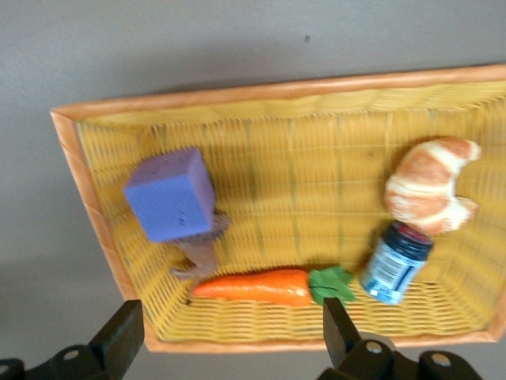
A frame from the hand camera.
**Question:** Could you tell me whether the purple cube at (169, 191) would fit into a gap 0.1 meters wide?
**Answer:** yes

**Question:** Where along the depth axis is the yellow basket at (301, 154), counting from the camera?
**Answer:** 0.307 meters

**Question:** What is the distance between the camera and the purple cube at (169, 191)?
**Answer:** 0.259 meters

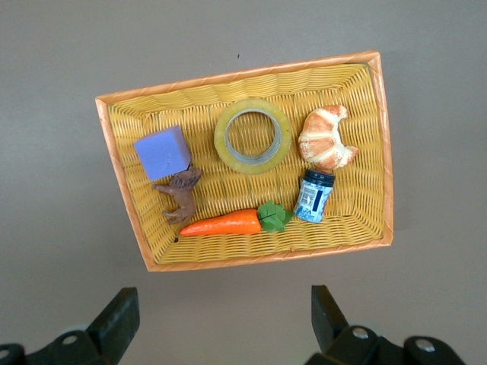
**Question:** Could you tell me whether the yellow basket at (358, 222) would fit into a gap 0.3 meters wide?
**Answer:** no

**Question:** Where along the depth axis is the purple cube at (163, 151), counting from the camera?
**Answer:** 0.419 meters

**Question:** What is the distance between the camera and the yellow basket at (358, 222)?
**Answer:** 0.486 meters

